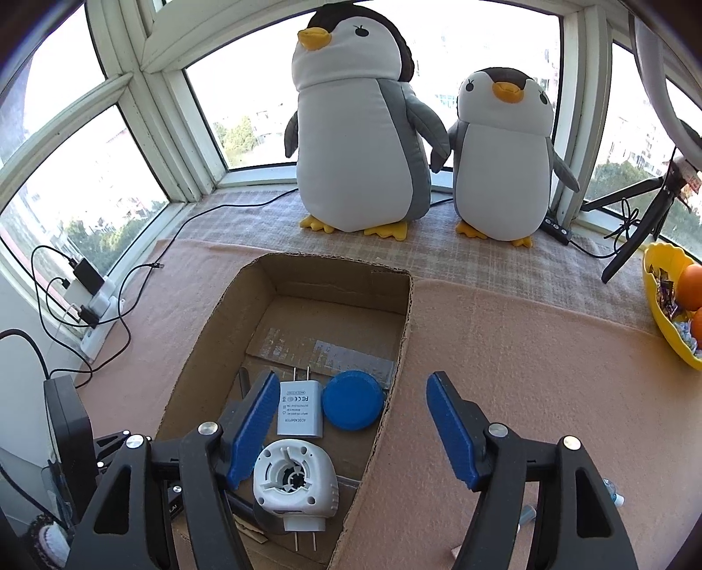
### How far into the scene is the pink felt mat at column 527, row 351, counting from the camera?
(A) 22.2 cm (B) 15.8 cm
A

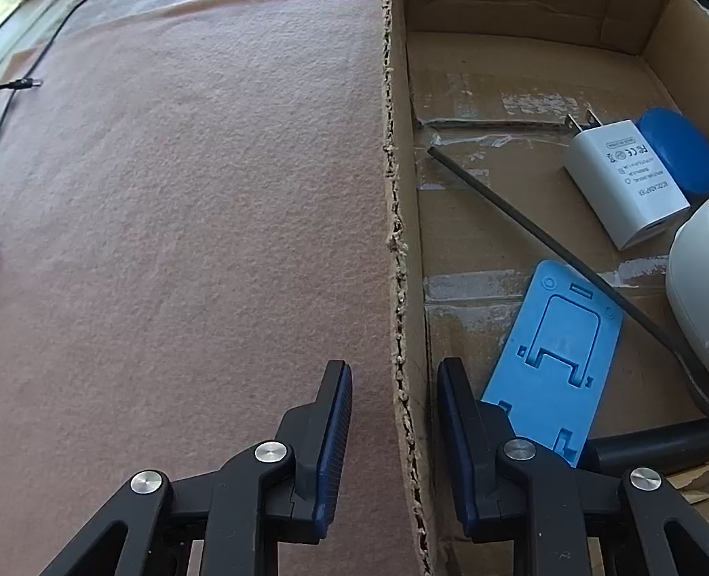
### How far into the scene is the white charger at column 626, row 183, counting from the camera?
(A) 6.2 cm (B) 13.0 cm
B

